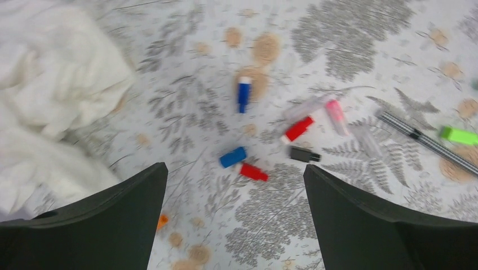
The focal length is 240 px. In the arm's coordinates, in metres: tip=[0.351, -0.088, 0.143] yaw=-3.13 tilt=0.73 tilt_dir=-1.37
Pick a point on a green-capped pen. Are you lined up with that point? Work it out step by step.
Green-capped pen: pixel (457, 135)
Where the gripper would land if it went straight down: (257, 135)
Offset right in the image ≈ 0.198 m
Offset up in the image ≈ 0.007 m
Image right, in the arm's axes = (cos(yaw), sin(yaw)) = (cos(-3.13), sin(-3.13)) = (-1.000, -0.012)
Image up, in the arm's axes = (-sin(yaw), cos(yaw)) = (0.012, -1.000)
Move = offset right * image right + offset up * image up = 0.198 * (-1.000, -0.012) + 0.007 * (0.012, -1.000) = (-0.198, -0.009) m
New position = tip + move = (0.351, -0.088) + (-0.198, -0.009) = (0.153, -0.097) m
Distance to move = sqrt((-0.198)^2 + (-0.009)^2) = 0.198 m
Lined up (within 0.02 m)? 0.198 >= 0.02, so no
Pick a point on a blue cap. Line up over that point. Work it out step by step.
Blue cap: pixel (236, 156)
Where the gripper would land if it went straight down: (257, 135)
Offset right in the image ≈ -0.023 m
Offset up in the image ≈ -0.024 m
Image right, in the arm's axes = (cos(yaw), sin(yaw)) = (cos(-3.13), sin(-3.13)) = (-1.000, -0.012)
Image up, in the arm's axes = (-sin(yaw), cos(yaw)) = (0.012, -1.000)
Move = offset right * image right + offset up * image up = -0.023 * (-1.000, -0.012) + (-0.024) * (0.012, -1.000) = (0.023, 0.024) m
New position = tip + move = (0.351, -0.088) + (0.023, 0.024) = (0.374, -0.064) m
Distance to move = sqrt(0.023^2 + 0.024^2) = 0.033 m
Lined up before the move (within 0.02 m)? 0.033 >= 0.02, so no
